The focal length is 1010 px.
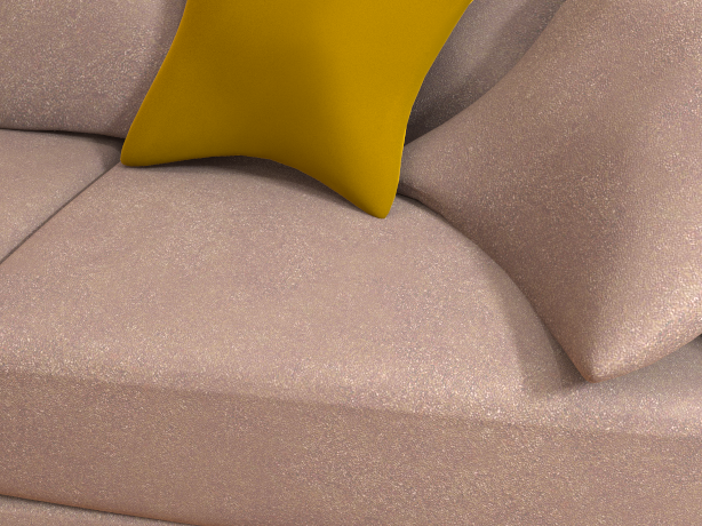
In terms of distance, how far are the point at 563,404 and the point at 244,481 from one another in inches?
15.4

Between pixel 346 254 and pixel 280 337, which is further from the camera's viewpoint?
pixel 346 254

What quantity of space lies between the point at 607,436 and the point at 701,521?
0.16m

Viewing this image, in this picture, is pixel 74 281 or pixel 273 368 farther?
pixel 74 281

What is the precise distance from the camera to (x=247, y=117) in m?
1.57

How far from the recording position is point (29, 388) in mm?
1222

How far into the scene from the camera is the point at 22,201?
1577mm

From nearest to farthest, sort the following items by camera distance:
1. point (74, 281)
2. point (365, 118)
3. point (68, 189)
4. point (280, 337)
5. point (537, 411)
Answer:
1. point (537, 411)
2. point (280, 337)
3. point (74, 281)
4. point (365, 118)
5. point (68, 189)

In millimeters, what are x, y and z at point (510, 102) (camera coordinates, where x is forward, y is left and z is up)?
(1421, -225, 227)

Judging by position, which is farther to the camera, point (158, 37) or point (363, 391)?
point (158, 37)

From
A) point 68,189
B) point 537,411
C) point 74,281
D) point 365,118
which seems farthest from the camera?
point 68,189

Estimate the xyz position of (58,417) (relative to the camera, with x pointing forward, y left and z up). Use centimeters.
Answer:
(123, 35, -19)

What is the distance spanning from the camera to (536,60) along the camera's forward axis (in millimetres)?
1448

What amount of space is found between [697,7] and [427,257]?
466mm

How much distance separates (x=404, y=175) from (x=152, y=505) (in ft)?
1.95

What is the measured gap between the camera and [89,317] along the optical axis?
125cm

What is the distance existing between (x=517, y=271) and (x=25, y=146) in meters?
0.97

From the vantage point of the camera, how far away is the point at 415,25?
148 cm

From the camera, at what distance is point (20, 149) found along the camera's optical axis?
1.80 m

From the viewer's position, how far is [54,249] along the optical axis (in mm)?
1416

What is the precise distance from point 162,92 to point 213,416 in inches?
26.8

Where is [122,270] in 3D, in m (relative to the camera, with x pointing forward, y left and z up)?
(1.35, 0.30, -0.01)

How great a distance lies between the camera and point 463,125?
1.49 m
